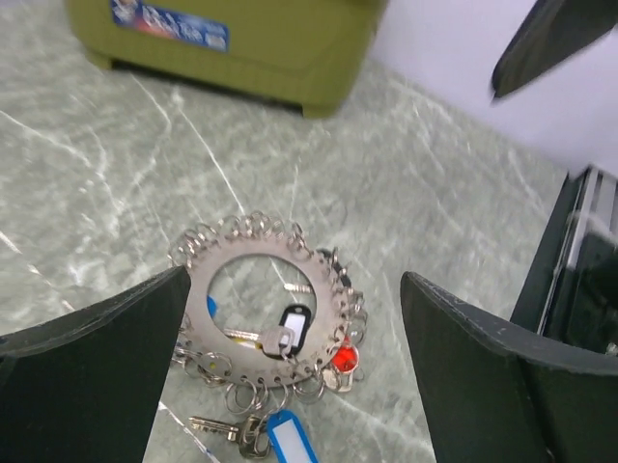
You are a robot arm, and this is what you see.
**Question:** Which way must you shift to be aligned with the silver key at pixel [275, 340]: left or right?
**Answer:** Left

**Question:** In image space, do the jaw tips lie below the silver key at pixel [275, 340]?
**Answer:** No

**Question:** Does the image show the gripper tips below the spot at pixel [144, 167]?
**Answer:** Yes

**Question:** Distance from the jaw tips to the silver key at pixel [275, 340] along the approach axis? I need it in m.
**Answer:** About 0.036 meters

